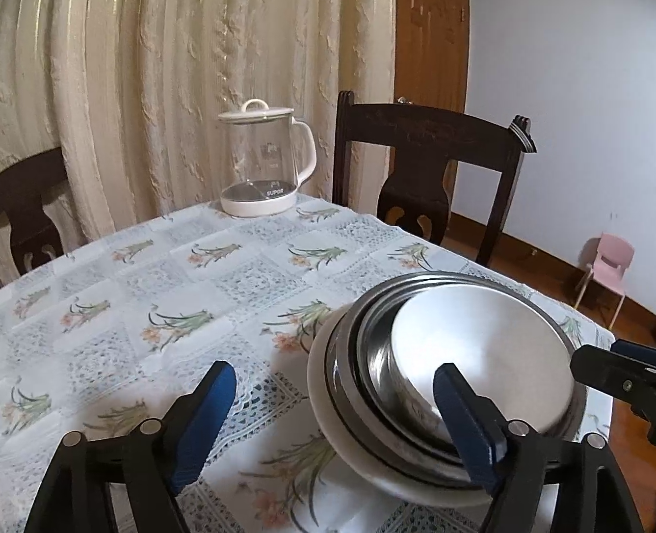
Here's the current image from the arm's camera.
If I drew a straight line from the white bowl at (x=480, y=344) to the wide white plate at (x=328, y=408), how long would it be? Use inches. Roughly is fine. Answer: 4 in
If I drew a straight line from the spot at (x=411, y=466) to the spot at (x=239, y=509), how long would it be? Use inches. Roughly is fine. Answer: 4 in
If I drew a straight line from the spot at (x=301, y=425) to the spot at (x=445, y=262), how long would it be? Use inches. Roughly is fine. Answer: 12 in
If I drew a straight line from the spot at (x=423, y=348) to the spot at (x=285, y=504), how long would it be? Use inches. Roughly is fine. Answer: 5 in
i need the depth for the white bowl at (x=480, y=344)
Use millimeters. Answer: 178 mm
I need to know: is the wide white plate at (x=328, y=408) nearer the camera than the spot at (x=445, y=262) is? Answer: yes
